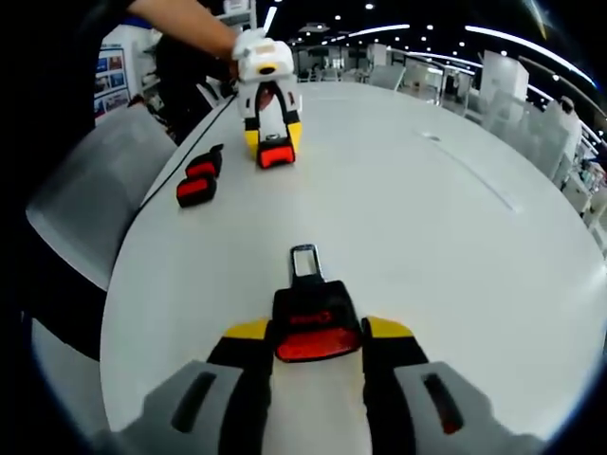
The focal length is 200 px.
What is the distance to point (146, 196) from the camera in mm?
257

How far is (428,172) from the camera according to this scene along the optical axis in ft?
0.824

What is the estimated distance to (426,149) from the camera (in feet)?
1.030

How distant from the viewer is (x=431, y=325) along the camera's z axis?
11.4 cm

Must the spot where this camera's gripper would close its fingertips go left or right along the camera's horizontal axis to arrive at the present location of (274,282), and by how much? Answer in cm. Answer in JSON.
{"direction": "left", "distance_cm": 3.1}

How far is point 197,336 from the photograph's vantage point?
0.117m

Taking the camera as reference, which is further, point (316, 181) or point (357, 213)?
point (316, 181)

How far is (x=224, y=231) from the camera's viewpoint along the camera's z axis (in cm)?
18.7

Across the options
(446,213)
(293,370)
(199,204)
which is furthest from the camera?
(199,204)

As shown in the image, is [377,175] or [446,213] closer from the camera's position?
[446,213]

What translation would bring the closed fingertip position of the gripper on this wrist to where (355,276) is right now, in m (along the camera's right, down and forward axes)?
(0.030, -0.028, 0.023)

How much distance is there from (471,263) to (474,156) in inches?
13.50

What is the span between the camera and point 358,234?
0.580 ft

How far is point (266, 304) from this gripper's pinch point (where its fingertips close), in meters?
0.038

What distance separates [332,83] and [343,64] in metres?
4.669

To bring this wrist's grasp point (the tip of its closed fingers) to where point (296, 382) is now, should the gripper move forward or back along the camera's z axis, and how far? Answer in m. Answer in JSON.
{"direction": "back", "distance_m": 0.028}

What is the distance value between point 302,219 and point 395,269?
3.88 inches

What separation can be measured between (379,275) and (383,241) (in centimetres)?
3.6

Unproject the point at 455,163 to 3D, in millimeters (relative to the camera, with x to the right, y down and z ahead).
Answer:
(268, -127, 281)

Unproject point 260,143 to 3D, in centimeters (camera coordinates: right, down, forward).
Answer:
(-7.3, -13.1, 26.8)

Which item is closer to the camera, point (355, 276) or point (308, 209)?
point (355, 276)

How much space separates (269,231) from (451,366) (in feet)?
0.628

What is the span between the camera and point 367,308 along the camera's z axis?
13.0 centimetres

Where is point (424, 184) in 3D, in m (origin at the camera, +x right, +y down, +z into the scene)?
(0.152, -0.064, 0.231)

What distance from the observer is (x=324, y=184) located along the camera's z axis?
23.3 cm

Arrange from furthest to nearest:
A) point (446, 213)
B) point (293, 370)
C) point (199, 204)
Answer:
1. point (199, 204)
2. point (446, 213)
3. point (293, 370)

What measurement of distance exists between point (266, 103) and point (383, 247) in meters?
0.290
